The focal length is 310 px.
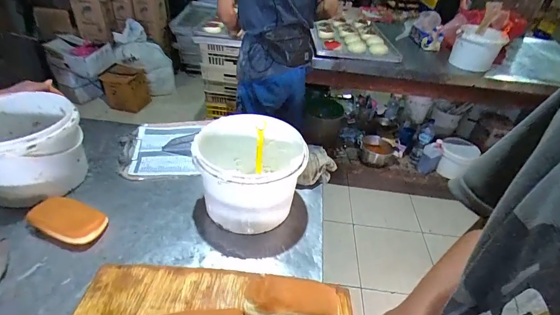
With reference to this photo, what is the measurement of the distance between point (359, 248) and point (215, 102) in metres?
1.235

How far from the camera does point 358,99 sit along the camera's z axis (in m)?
2.328

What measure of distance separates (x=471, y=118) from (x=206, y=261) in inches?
84.66

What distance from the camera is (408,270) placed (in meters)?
1.759

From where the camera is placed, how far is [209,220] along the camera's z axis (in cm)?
66.7

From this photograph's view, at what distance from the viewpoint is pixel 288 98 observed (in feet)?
5.063

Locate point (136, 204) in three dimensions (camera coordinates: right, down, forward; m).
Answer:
(-0.326, 0.108, 0.706)

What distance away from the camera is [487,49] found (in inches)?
64.02

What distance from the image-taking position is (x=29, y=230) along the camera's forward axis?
2.031 feet

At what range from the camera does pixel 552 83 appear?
5.733 ft

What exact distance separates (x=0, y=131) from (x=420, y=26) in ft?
6.873

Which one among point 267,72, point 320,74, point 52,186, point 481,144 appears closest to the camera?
point 52,186

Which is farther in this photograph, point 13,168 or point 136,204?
point 136,204

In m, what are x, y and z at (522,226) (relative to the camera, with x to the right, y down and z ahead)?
(0.194, 0.055, 0.248)

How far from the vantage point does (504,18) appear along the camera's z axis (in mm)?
1556

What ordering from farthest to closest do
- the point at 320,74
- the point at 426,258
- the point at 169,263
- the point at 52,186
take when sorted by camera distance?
1. the point at 426,258
2. the point at 320,74
3. the point at 52,186
4. the point at 169,263

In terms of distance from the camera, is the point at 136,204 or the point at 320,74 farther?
the point at 320,74

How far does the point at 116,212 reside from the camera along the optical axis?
68.7cm

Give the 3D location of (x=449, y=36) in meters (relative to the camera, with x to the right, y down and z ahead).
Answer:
(0.922, -0.658, 1.682)

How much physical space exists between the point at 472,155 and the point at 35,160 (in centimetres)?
206.2

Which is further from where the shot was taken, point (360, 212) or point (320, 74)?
point (360, 212)

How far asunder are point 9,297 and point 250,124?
1.719 ft

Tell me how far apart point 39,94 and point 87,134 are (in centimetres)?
14.9
